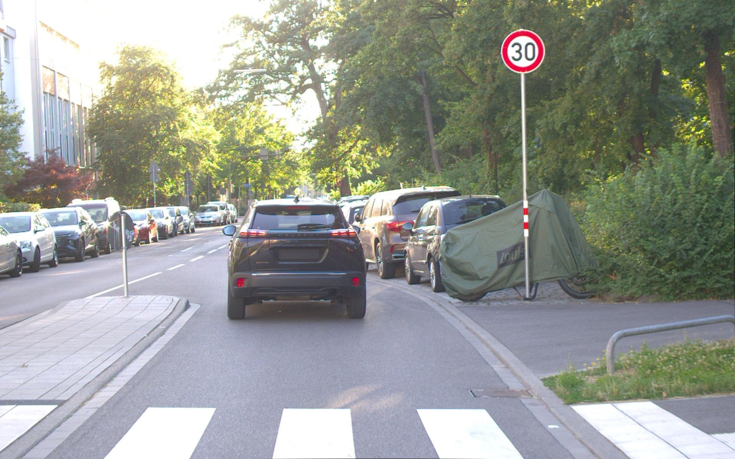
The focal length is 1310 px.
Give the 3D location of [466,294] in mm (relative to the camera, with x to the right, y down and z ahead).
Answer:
(1450, 991, 18806)

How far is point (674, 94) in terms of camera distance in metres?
28.3

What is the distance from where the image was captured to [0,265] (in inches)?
1131

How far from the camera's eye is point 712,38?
63.0 ft

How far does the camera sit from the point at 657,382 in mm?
10338

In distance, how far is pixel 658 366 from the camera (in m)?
10.9

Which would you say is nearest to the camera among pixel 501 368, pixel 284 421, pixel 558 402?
pixel 284 421

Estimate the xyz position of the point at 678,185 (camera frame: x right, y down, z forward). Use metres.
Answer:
(4.32, -0.54, 18.10)

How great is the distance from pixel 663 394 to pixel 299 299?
6.72m

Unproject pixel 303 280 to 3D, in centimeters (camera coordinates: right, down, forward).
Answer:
(-74, 66, 1576)

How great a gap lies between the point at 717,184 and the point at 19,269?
715 inches

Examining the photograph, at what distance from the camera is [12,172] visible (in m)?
57.6

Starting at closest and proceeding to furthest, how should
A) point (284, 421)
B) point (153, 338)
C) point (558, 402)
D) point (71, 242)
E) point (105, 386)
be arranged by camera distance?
point (284, 421), point (558, 402), point (105, 386), point (153, 338), point (71, 242)

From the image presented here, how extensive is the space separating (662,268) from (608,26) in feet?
23.3

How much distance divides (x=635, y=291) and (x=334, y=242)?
4326 millimetres

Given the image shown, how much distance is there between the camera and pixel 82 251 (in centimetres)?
3880

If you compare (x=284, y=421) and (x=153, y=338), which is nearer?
(x=284, y=421)

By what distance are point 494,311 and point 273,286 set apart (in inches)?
131

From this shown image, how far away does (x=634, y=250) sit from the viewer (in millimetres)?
17609

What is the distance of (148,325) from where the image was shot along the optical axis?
52.8ft

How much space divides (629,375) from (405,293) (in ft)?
35.3

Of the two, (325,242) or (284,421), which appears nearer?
(284,421)

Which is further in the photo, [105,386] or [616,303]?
[616,303]
